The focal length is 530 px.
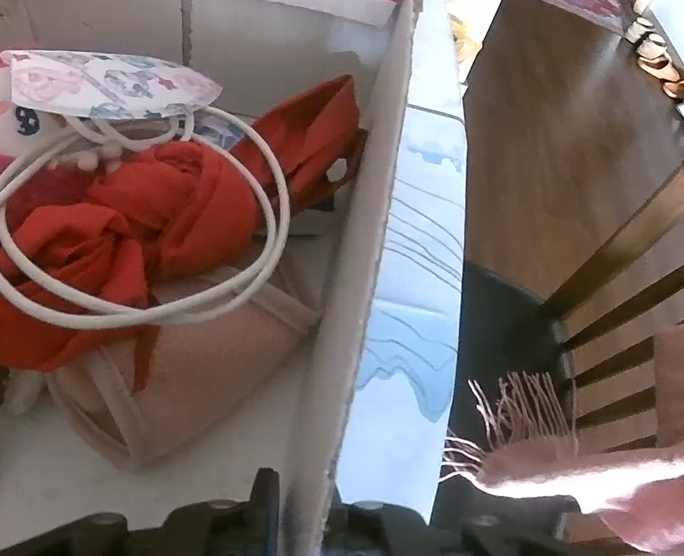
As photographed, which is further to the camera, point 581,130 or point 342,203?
point 581,130

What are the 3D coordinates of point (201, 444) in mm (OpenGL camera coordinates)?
(-55, -64, -196)

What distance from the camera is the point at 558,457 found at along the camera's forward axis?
0.479 meters

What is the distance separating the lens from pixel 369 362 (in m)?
0.237

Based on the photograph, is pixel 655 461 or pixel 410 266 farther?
pixel 655 461

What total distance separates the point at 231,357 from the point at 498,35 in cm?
194.2

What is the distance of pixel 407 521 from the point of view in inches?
3.43

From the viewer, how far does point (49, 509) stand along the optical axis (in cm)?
17.2

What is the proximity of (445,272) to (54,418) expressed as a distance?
0.647ft

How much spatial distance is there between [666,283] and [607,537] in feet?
0.925

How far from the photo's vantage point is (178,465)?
0.191 meters

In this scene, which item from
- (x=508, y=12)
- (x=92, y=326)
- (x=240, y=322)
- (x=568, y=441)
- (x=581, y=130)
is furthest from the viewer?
(x=508, y=12)

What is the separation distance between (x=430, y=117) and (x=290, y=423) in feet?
0.713

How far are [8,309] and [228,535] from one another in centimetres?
9.4

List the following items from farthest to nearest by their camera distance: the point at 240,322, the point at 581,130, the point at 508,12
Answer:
the point at 508,12 → the point at 581,130 → the point at 240,322

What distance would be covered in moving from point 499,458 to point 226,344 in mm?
391

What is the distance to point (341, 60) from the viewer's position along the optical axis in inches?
9.85

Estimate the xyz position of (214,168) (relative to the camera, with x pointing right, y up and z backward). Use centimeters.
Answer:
(-4.1, 3.7, -17.2)

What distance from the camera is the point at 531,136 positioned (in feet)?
4.900

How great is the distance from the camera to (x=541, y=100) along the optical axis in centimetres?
161.3

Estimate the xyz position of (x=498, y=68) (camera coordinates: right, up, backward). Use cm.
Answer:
(52.6, 71.2, -164.9)

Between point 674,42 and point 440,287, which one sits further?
point 674,42

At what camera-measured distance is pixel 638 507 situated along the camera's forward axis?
41.5cm
